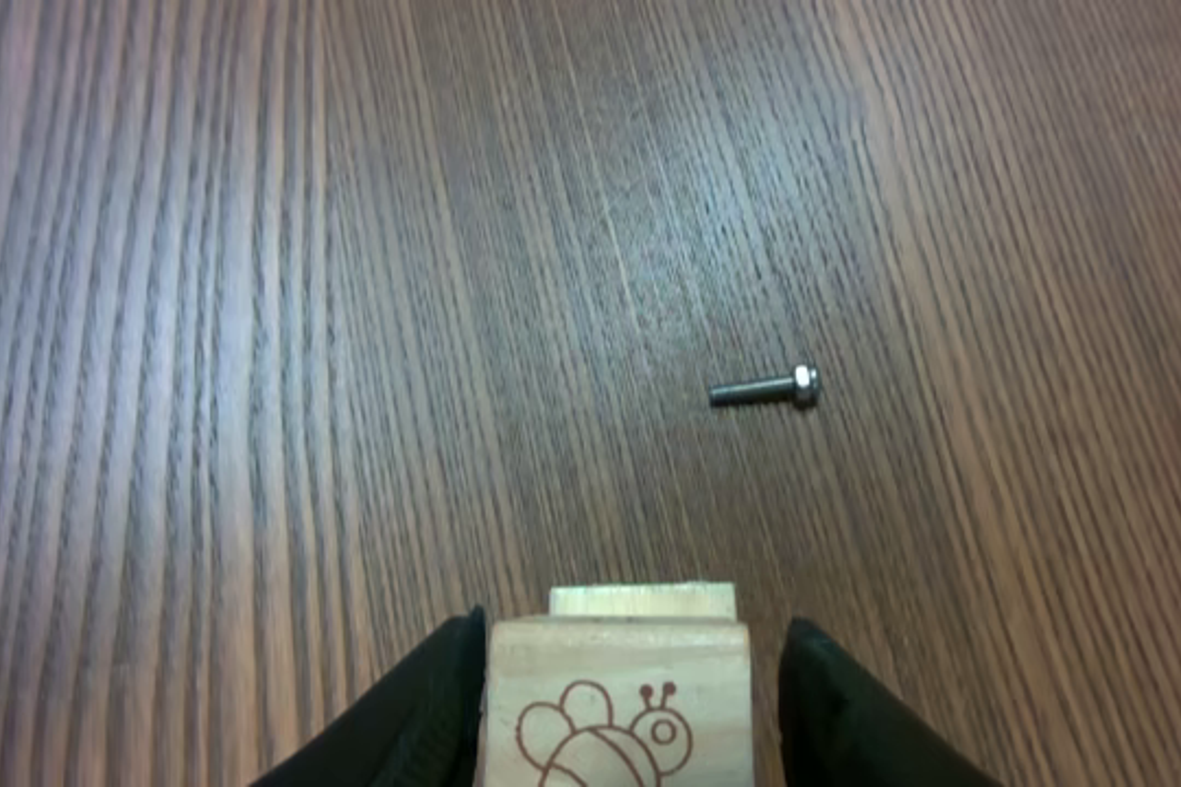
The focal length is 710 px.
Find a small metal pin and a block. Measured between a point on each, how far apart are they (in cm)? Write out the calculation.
Small metal pin: pixel (797, 390), depth: about 14.5 cm
Block: pixel (617, 689), depth: about 8.0 cm
Difference across the image: about 4.9 cm
Depth difference = 14.5 - 8.0 = 6.5 cm
Total distance = sqrt(difference across the image^2 + depth difference^2) = sqrt(4.9^2 + 6.5^2) = 8.1 cm
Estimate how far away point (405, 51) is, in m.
0.177
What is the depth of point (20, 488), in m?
0.154
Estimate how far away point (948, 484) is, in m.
0.145
